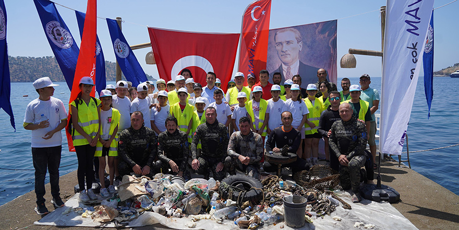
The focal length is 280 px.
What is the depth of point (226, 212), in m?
4.531
